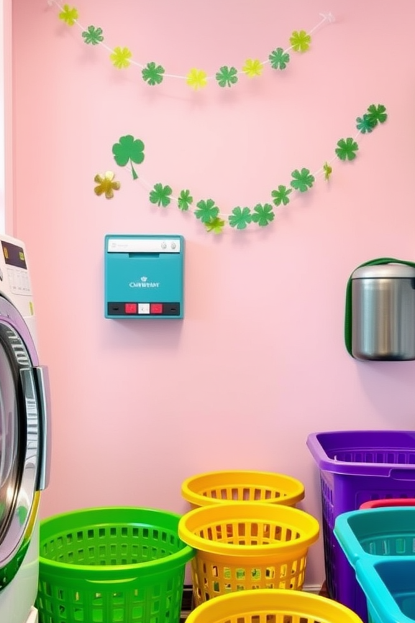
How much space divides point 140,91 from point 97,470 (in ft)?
4.69

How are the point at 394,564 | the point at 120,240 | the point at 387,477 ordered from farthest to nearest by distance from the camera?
1. the point at 120,240
2. the point at 387,477
3. the point at 394,564

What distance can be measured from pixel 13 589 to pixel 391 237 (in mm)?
1869

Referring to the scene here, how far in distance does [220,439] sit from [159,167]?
1050mm

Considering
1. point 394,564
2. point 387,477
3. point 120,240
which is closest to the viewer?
point 394,564

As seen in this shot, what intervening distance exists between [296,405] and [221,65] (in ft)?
4.29

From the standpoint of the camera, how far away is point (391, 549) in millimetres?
1929

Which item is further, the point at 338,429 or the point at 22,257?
the point at 338,429

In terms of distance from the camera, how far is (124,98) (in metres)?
2.75

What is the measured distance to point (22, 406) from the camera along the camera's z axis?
5.46 feet

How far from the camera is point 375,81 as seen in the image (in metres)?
2.75

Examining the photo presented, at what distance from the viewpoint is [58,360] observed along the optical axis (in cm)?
275

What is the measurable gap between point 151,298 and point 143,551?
0.90 metres

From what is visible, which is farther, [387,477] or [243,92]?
[243,92]

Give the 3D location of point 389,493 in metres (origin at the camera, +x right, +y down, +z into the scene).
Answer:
(0.58, 0.58, 2.26)

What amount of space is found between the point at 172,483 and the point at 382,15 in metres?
1.94

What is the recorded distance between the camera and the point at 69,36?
2744 mm

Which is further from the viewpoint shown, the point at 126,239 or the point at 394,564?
the point at 126,239

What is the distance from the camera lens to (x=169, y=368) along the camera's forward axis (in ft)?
9.03

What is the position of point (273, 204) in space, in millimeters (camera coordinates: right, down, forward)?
(251, -403, 2749)

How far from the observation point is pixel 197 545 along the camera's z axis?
2185 mm

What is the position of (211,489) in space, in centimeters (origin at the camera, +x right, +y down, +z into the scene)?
(2, 66, 268)

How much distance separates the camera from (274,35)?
2.75 meters
